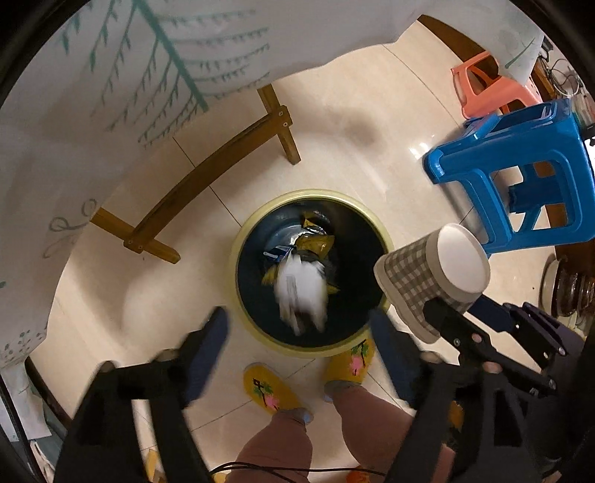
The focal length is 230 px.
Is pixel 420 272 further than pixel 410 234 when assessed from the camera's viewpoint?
No

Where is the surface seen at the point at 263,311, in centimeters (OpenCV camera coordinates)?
(-5.5, 9.9, 36.4)

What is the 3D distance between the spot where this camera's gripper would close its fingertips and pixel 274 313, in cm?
28.4

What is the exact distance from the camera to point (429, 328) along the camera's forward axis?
0.15 m

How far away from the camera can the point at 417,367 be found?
0.07m

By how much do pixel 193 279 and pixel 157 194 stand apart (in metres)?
0.25

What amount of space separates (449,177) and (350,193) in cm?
28.5

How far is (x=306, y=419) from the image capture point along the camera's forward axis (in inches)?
20.23

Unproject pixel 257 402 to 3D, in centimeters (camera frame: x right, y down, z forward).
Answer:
(-10.3, 40.1, 50.5)

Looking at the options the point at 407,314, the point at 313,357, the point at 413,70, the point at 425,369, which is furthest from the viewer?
the point at 413,70

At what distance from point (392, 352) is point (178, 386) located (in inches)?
3.46

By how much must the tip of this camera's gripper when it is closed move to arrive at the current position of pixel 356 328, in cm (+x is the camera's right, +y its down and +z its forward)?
(9.1, 8.4, 19.7)

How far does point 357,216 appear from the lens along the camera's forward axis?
321 millimetres

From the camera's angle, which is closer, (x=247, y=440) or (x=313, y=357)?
(x=313, y=357)

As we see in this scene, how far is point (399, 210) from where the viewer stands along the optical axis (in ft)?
1.82

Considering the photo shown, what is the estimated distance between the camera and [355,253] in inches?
17.16

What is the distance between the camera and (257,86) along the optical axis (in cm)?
8.0

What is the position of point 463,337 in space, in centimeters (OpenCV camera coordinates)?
(9.2, 4.8, 9.6)

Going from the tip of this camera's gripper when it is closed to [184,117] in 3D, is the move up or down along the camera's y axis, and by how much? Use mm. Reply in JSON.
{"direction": "up", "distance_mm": 86}

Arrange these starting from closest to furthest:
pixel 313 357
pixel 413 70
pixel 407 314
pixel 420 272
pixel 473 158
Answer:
1. pixel 420 272
2. pixel 407 314
3. pixel 313 357
4. pixel 473 158
5. pixel 413 70

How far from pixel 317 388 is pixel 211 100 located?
0.67 m

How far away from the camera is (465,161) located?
422 mm

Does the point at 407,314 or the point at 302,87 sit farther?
the point at 302,87

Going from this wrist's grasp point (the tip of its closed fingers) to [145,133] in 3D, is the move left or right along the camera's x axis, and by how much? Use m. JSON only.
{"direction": "left", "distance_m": 0.053}

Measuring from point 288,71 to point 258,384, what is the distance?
603 millimetres

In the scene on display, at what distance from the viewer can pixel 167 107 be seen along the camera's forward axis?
0.185 feet

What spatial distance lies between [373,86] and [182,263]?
738mm
